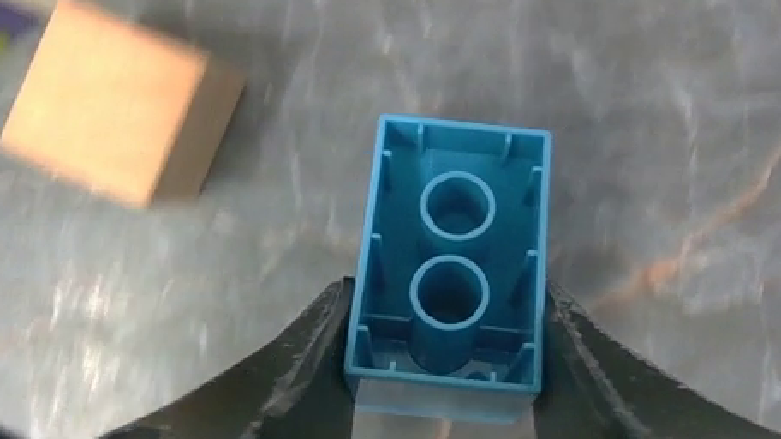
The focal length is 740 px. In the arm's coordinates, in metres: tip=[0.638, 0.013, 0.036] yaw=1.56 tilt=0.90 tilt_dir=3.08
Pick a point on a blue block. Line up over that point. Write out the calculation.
Blue block: at (442, 354)
Where the gripper would land: (443, 295)
Gap right in the picture ≈ -0.001 m
Gap up in the picture ≈ -0.007 m
Picture right, in the arm's axes = (cos(yaw), sin(yaw)) = (cos(1.56), sin(1.56)) = (0.011, 1.000)
Picture up, in the arm's axes = (-sin(yaw), cos(yaw)) = (-1.000, 0.011)
Move = gap right × picture right + gap up × picture up = -0.001 × (0.011, 1.000) + (-0.007) × (-1.000, 0.011) = (0.007, -0.001) m
Goal = tip + move = (0.638, 0.013) + (0.007, -0.001) = (0.645, 0.012) m
Distance to move = √(0.007² + (-0.001)²) = 0.007 m
Lined up to begin with (within 0.02 m)? 0.007 < 0.02, so yes
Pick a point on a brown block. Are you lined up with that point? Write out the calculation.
Brown block: at (120, 115)
Where the gripper would land: (443, 295)
Gap right in the picture ≈ -0.059 m
Gap up in the picture ≈ 0.034 m
Picture right, in the arm's axes = (cos(yaw), sin(yaw)) = (cos(1.56), sin(1.56)) = (0.011, 1.000)
Picture up, in the arm's axes = (-sin(yaw), cos(yaw)) = (-1.000, 0.011)
Move = gap right × picture right + gap up × picture up = -0.059 × (0.011, 1.000) + 0.034 × (-1.000, 0.011) = (-0.035, -0.059) m
Goal = tip + move = (0.638, 0.013) + (-0.035, -0.059) = (0.603, -0.046) m
Distance to move = √((-0.035)² + (-0.059)²) = 0.069 m
Lined up (within 0.02 m)? 0.069 ≥ 0.02, so no
